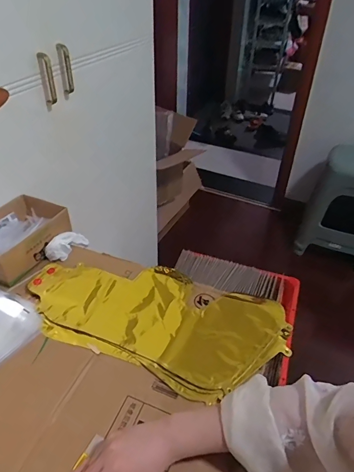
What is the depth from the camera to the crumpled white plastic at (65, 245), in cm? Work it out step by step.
Opposite edges: (46, 257), (83, 235)
True size parallel to the image plane ≈ 8.9 cm
Apparent size = √((83 − 46)² + (257 − 235)²) = 43 px
Focal length ≈ 360 px
Depth = focal length × true size ÷ apparent size = 360 × 8.9 ÷ 43 = 74.5 cm
